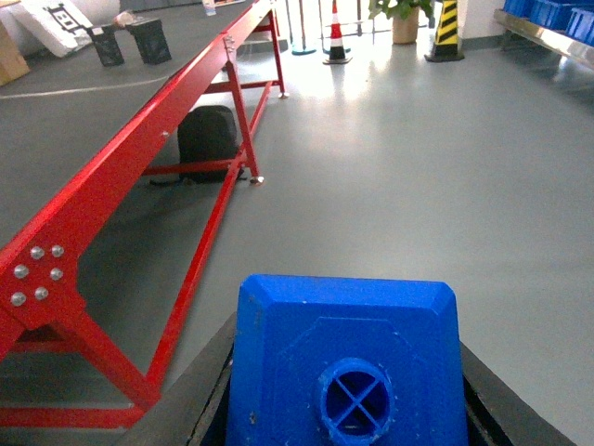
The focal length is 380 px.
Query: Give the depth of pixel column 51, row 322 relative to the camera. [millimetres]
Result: I'd estimate 613 millimetres.
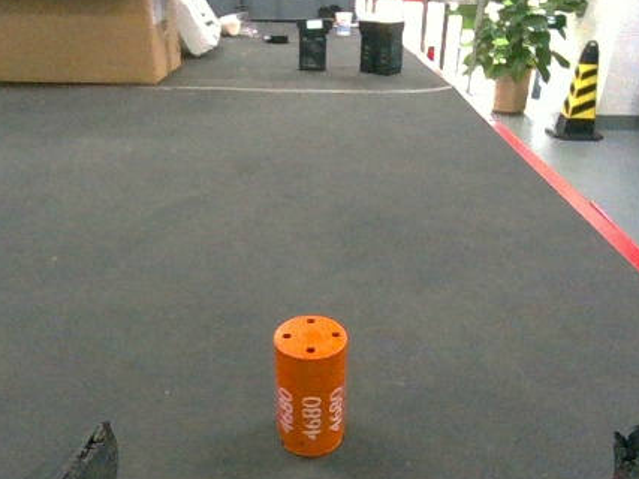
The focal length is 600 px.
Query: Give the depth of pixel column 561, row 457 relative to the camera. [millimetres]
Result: I'd estimate 371 millimetres.
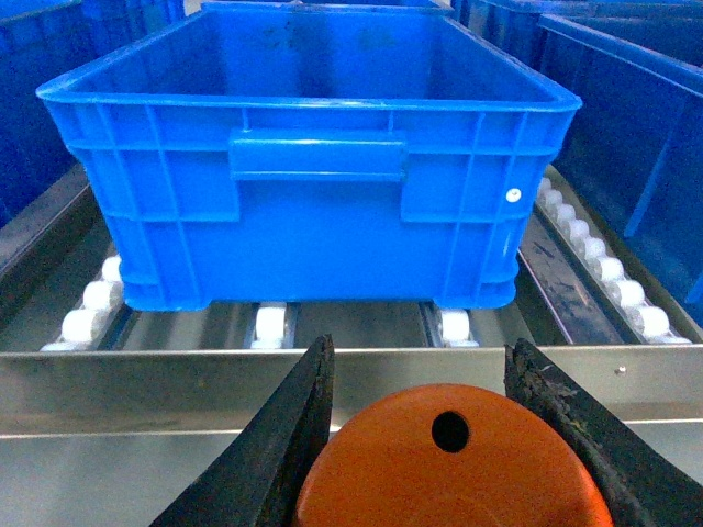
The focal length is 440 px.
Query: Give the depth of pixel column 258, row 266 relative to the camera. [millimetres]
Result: I'd estimate 315 millimetres.
